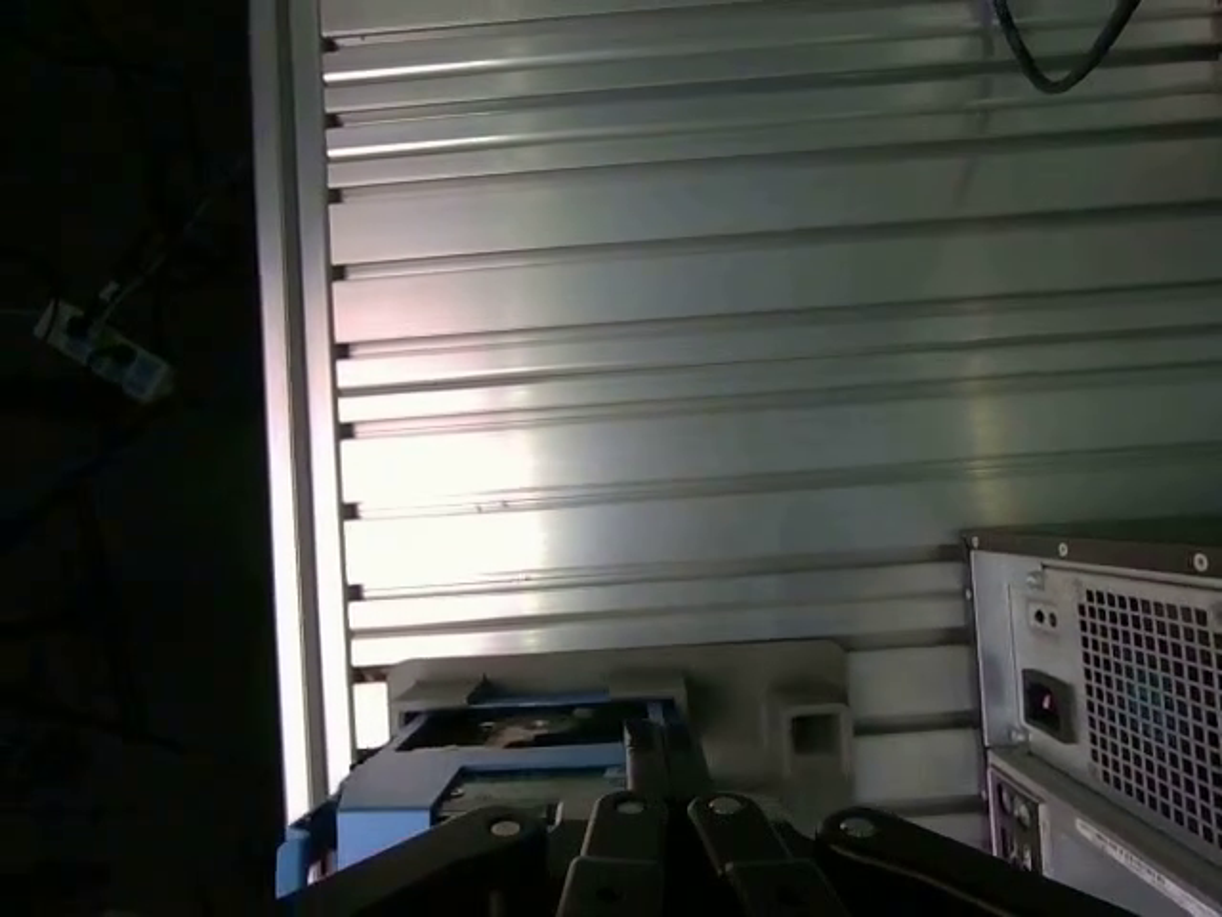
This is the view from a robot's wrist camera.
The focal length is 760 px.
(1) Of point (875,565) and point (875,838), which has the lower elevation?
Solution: Point (875,565)
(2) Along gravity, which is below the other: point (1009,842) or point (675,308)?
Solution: Point (675,308)
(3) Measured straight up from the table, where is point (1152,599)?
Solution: 112 mm
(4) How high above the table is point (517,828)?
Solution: 260 mm
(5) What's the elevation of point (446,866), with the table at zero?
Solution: 270 mm
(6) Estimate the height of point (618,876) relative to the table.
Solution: 274 mm
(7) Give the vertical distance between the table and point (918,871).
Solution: 266 mm
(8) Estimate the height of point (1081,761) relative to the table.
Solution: 63 mm
